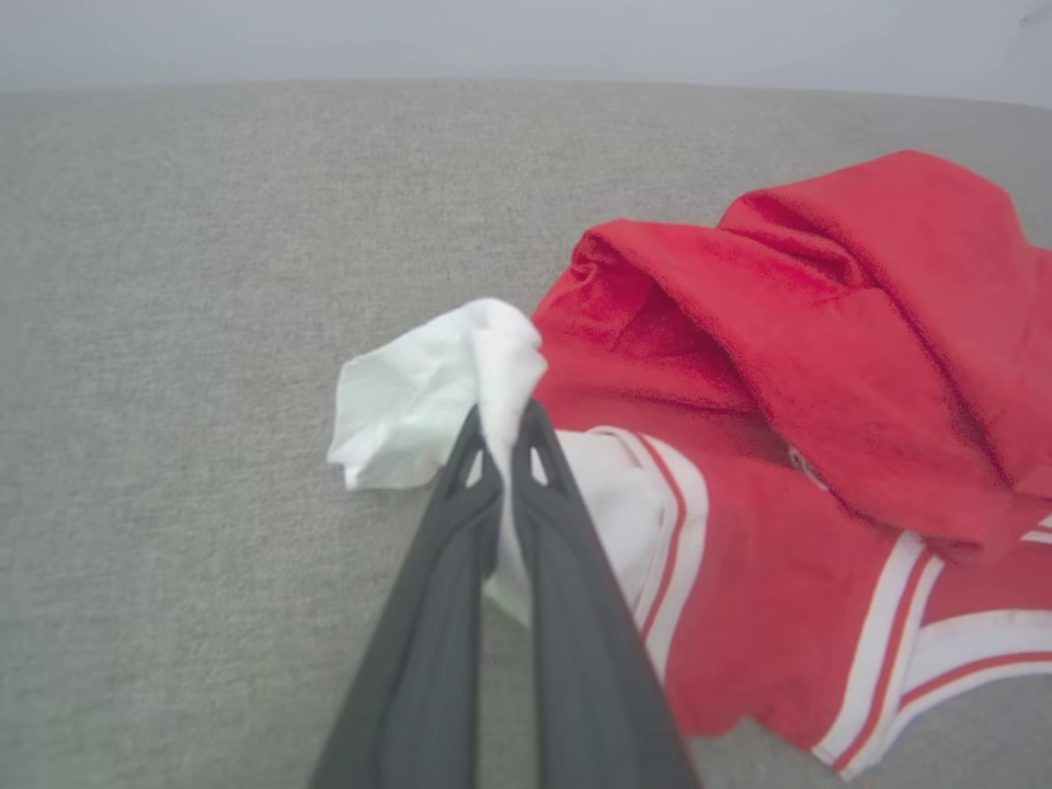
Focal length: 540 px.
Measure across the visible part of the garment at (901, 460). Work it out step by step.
Actual size ≈ 19.5 cm
Opposite edges: (831, 174), (958, 691)
Size in the image = √((958 − 831)² + (691 − 174)²) = 532 px
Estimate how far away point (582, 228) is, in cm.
26.6
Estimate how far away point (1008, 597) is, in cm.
18.9
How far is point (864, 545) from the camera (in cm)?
17.0
